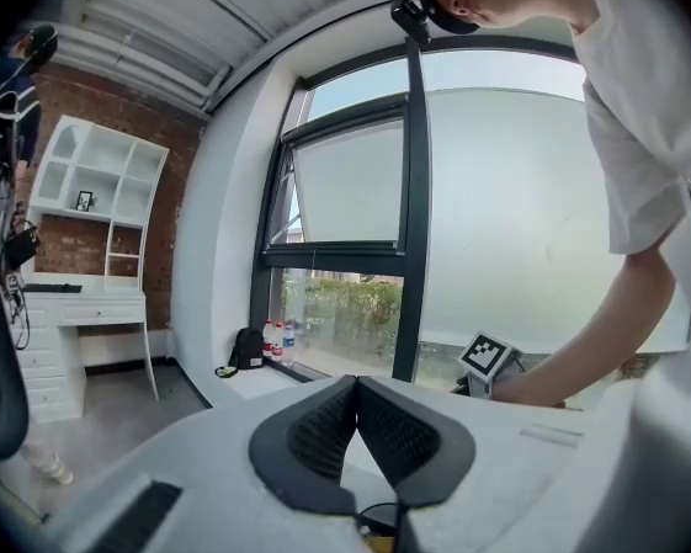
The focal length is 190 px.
Which has the larger distance to the camera, the point at (260, 260) or the point at (338, 351)?
the point at (260, 260)
camera to the point at (376, 221) distance pls
roughly 89.8 centimeters
When you look at this picture and think about how far things are from the camera, which would you say is nearer, the point at (484, 240) or the point at (267, 208)?
the point at (484, 240)
